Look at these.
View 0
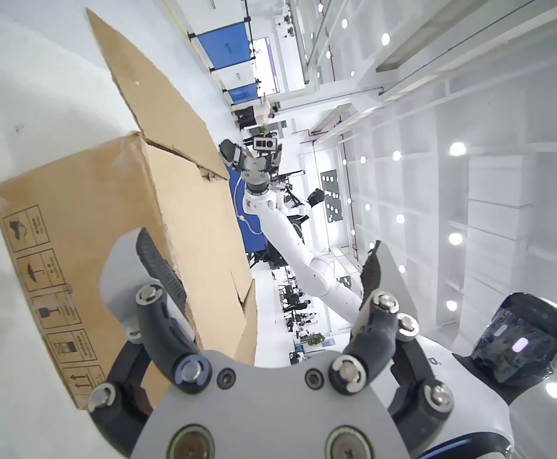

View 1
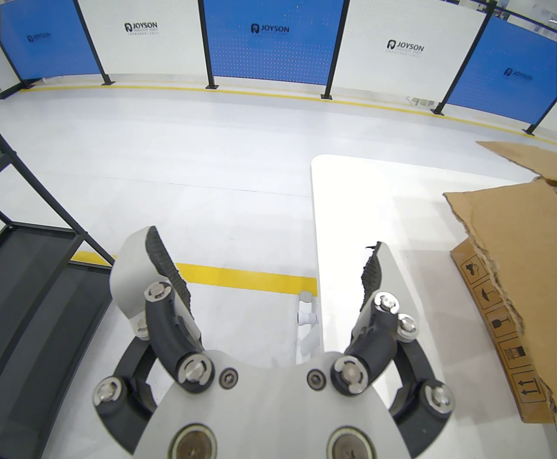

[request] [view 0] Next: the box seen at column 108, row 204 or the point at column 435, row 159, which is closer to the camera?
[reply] the box seen at column 108, row 204
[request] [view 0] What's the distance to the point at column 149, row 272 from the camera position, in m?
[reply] ~0.09 m
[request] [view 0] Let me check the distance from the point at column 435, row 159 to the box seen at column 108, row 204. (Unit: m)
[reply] ~5.87 m
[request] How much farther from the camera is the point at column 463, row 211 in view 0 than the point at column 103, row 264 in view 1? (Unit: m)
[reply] 3.35 m
